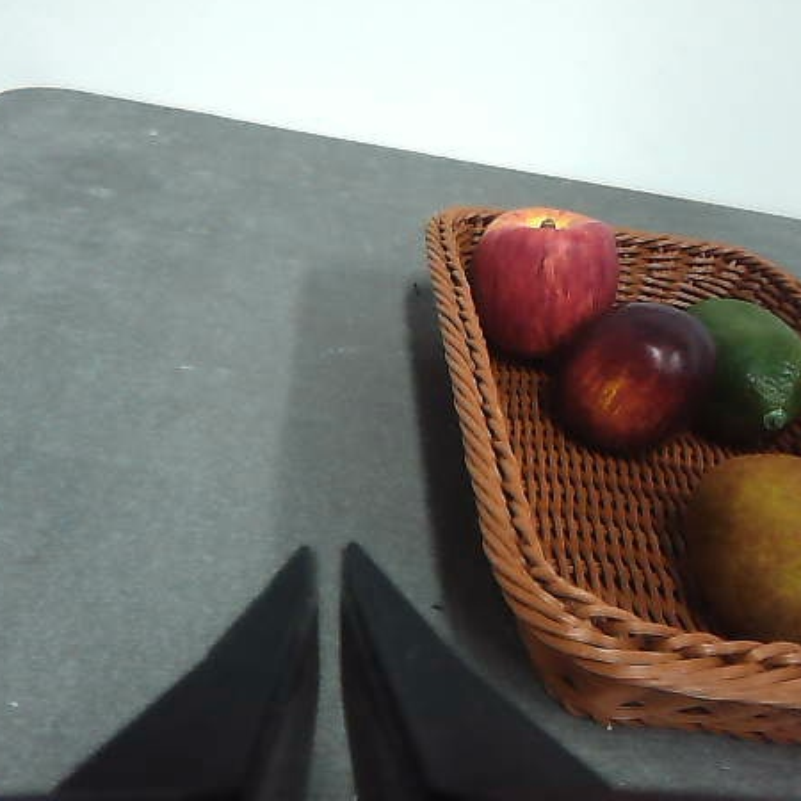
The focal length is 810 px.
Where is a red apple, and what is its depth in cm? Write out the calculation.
Pixel: (543, 266)
Endpoints: (545, 209), (545, 355)
Size in pixels = 355 - 209 = 146 px
Real size ≈ 7.0 cm
Depth = focal length * real size / size in pixels = 810 * 7.0 / 146 = 38.8 cm
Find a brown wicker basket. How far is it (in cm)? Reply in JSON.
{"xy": [584, 547], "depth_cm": 29.6}
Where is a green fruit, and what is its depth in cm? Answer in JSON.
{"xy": [766, 372], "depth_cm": 34.1}
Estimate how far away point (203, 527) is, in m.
0.29
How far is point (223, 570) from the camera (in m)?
0.27
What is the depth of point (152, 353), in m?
0.38
